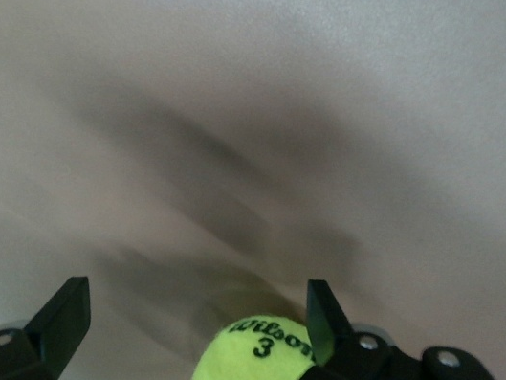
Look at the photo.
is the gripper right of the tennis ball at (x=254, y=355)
no
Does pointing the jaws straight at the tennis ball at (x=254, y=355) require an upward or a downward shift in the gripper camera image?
down
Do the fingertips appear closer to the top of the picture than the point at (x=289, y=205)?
no
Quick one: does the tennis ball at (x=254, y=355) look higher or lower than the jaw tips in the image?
lower
